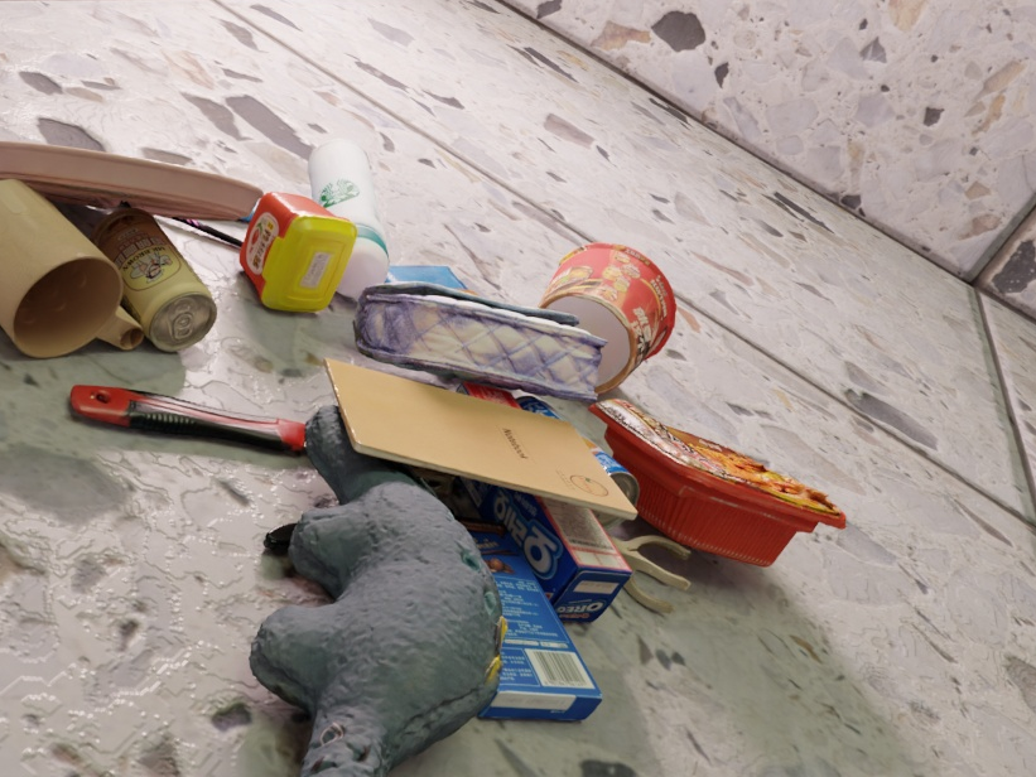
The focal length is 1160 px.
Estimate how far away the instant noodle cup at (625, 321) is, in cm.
114.8
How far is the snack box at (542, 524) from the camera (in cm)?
87.3
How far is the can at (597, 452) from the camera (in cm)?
92.9
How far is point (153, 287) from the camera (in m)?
0.856
